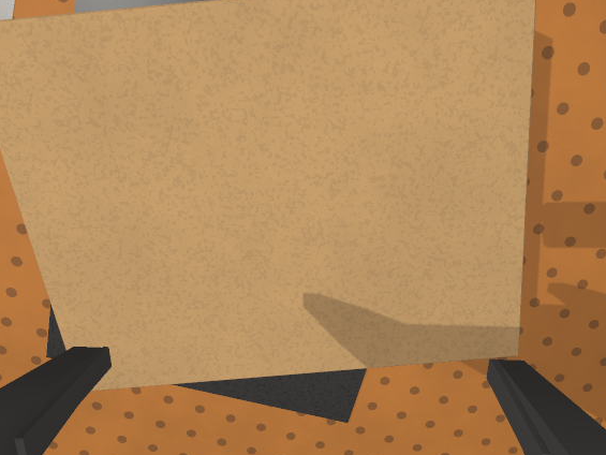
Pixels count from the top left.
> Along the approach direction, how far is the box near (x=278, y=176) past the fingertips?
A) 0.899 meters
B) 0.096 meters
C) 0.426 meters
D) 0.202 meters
B
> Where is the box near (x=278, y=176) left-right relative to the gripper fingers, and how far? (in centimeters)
left: 1.9 centimeters
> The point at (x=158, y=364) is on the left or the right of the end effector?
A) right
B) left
B
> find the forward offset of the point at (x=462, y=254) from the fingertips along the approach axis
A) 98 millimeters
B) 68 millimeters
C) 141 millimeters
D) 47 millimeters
A
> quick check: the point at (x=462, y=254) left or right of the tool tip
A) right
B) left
A
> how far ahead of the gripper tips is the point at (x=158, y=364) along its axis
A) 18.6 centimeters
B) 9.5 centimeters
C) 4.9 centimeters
B
